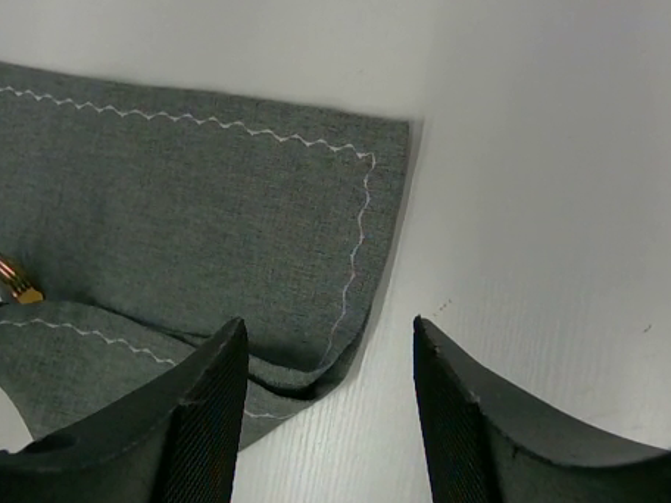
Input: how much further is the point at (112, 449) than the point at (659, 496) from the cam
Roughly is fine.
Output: 3 cm
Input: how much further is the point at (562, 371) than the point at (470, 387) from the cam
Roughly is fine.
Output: 21 cm
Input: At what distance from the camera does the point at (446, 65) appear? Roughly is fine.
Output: 33 cm
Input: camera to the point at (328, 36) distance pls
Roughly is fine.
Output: 36 cm
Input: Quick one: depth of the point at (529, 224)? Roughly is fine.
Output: 31 cm
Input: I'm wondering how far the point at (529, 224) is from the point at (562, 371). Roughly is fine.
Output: 8 cm
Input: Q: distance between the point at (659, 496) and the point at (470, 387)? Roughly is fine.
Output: 5 cm
